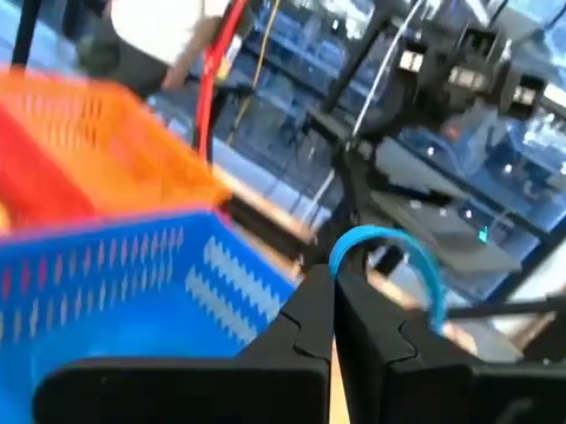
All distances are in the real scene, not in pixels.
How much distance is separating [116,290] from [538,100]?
1.664ft

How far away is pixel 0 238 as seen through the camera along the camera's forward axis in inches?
6.64

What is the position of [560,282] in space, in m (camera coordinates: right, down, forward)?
(1.826, 0.462, 2.438)

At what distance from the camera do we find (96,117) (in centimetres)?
33.6

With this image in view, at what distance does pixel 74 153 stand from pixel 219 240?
0.174 metres

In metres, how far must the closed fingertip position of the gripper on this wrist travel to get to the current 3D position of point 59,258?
0.144

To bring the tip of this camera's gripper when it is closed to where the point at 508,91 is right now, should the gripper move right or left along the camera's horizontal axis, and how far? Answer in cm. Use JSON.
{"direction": "right", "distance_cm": 25.4}

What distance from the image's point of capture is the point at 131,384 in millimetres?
36

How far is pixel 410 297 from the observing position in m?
0.775

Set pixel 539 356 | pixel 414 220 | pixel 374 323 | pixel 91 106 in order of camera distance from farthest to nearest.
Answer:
pixel 414 220 → pixel 539 356 → pixel 91 106 → pixel 374 323

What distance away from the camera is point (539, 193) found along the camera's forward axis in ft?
8.419

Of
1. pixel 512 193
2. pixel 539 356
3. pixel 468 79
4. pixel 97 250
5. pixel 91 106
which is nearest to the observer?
pixel 97 250

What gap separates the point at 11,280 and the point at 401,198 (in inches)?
41.80

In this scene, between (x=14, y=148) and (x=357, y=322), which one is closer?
(x=357, y=322)

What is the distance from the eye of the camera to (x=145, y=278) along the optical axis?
23.5 cm

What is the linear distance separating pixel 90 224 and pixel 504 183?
3024 mm

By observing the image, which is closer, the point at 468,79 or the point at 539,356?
the point at 468,79

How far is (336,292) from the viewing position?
0.090m

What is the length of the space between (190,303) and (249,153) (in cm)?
289.8

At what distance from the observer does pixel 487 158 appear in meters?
2.707

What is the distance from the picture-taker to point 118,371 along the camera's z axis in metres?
0.036

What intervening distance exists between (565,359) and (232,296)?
602 millimetres

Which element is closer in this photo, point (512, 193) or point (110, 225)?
point (110, 225)

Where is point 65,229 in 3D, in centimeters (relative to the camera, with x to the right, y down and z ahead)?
(-10.5, 0.8, 18.6)

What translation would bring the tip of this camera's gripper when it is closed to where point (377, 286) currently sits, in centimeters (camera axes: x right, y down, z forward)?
(16.9, 12.4, 61.8)

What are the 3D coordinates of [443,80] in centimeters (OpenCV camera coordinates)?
(20.2, -16.5, 47.3)

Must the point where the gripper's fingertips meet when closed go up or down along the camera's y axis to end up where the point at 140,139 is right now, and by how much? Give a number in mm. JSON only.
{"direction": "up", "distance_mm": 82}
